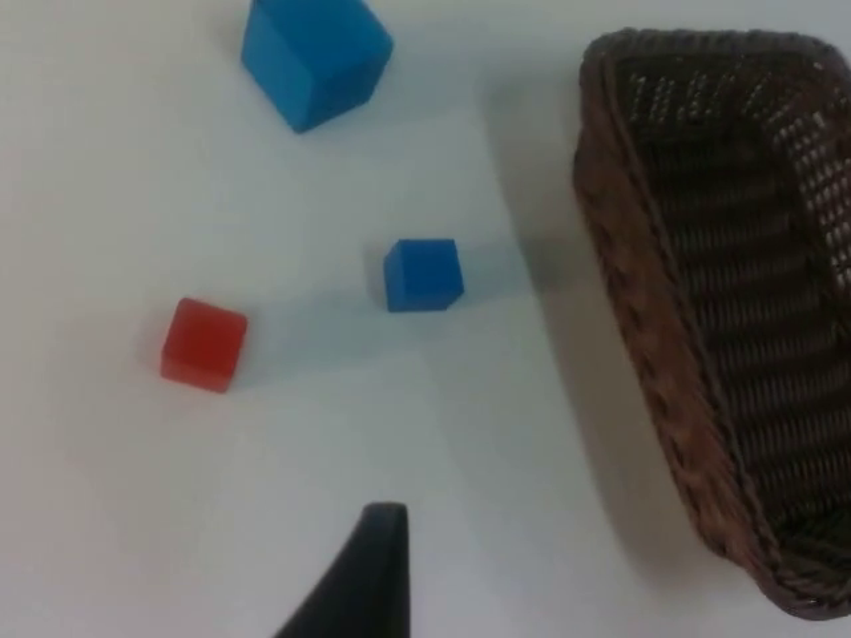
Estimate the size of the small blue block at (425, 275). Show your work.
True size ≈ 3.8 cm
Edge pixels: (384, 275), (462, 275)
Apparent size = 462 − 384 = 78 px
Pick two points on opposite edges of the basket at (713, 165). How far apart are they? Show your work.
True size ≈ 26.1 cm
Edge pixels: (712, 33), (712, 549)
Apparent size = 549 − 33 = 516 px
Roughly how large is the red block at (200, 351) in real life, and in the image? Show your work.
True size ≈ 3.4 cm
Edge pixels: (192, 384), (213, 307)
Apparent size = √((213 − 192)² + (384 − 307)²) = 80 px
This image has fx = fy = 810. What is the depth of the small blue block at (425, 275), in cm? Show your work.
Depth = focal length × true size / apparent size = 810 × 3.8 / 78 = 39.5 cm
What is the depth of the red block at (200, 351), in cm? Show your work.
Depth = focal length × true size / apparent size = 810 × 3.4 / 80 = 34.4 cm
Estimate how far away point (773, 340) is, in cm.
44.7
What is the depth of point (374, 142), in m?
0.423
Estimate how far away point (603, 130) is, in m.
0.384
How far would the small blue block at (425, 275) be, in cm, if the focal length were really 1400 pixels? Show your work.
Depth = focal length × true size / apparent size = 1400 × 3.8 / 78 = 68.2 cm
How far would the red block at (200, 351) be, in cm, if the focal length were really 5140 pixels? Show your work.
Depth = focal length × true size / apparent size = 5140 × 3.4 / 80 = 218.4 cm
